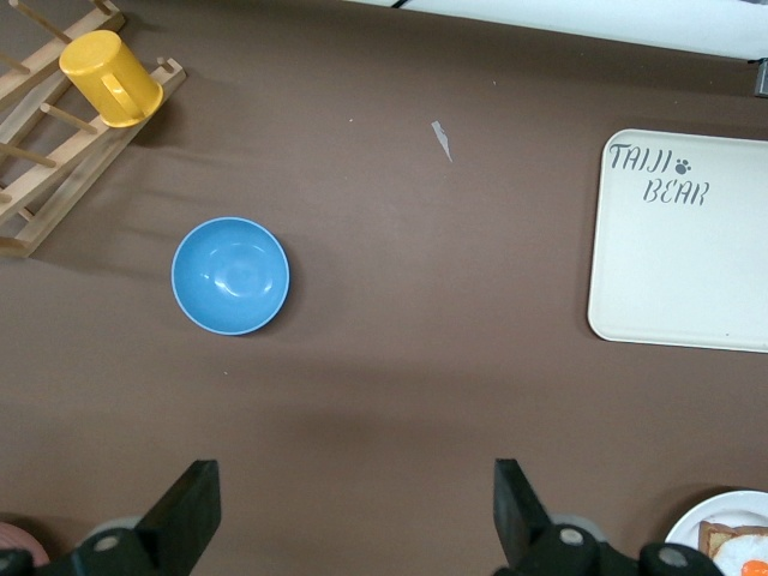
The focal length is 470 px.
Relative to the end effector, the blue bowl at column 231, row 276 falls on the left.
